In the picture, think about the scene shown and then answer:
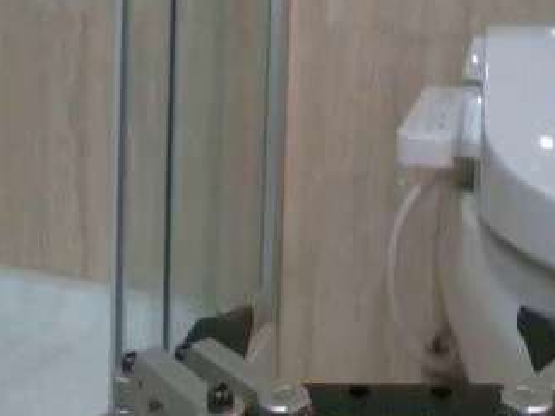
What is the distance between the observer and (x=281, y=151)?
46.88 inches

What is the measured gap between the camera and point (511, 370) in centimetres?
51.1

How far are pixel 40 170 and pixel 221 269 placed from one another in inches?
21.28

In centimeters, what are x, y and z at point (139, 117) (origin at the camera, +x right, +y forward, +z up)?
(-18.5, 79.7, 9.6)

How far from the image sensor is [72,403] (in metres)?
1.06

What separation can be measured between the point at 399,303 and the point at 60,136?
2.691 feet

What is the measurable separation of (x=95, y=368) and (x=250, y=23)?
0.59 metres

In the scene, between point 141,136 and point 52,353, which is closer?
point 141,136

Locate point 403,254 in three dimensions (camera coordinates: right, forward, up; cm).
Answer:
(26.3, 113.6, -7.1)

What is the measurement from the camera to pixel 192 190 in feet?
3.25

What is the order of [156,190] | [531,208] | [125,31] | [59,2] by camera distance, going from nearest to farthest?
[531,208] < [125,31] < [156,190] < [59,2]

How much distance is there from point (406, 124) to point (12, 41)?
1068 millimetres

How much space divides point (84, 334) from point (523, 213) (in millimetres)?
1024

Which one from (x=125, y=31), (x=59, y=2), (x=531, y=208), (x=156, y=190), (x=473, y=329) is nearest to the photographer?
(x=531, y=208)

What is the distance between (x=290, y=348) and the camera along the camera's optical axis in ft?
4.11

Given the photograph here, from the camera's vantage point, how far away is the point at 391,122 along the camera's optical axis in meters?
1.11

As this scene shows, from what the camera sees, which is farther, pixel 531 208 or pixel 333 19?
pixel 333 19

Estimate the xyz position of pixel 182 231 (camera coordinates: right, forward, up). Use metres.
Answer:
(-0.150, 0.956, -0.027)

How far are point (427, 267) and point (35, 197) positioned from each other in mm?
910

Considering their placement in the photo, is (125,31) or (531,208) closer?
(531,208)

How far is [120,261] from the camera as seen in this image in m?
0.79

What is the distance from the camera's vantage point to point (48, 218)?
54.56 inches

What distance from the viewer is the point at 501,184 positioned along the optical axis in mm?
516
